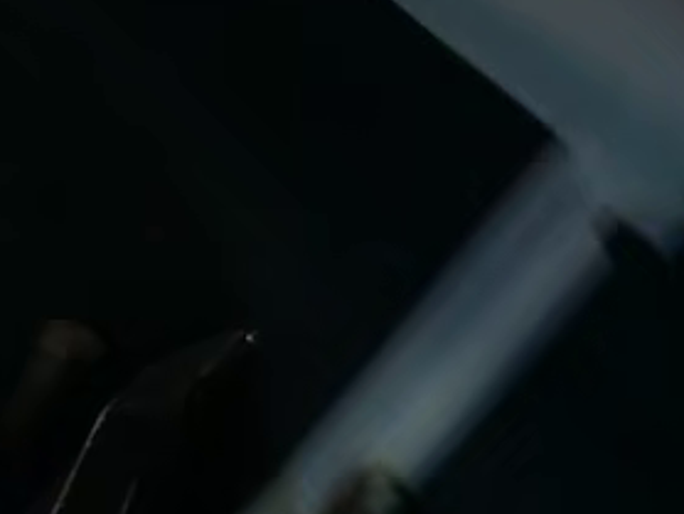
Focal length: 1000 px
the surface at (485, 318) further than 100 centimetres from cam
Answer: no
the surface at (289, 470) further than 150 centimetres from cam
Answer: no
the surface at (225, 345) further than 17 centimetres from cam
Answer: no
